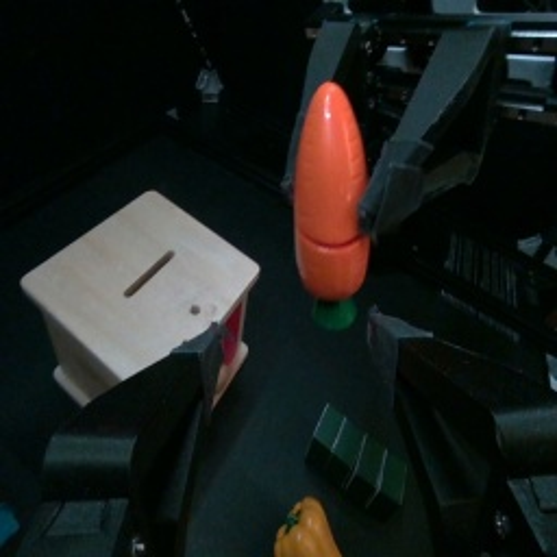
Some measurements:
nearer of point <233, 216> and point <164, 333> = point <164, 333>
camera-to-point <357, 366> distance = 18.0 inches
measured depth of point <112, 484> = 2.7 inches
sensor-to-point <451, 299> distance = 23.1 inches
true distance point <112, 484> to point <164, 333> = 8.6 inches
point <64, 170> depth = 20.2 inches
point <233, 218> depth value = 22.9 inches
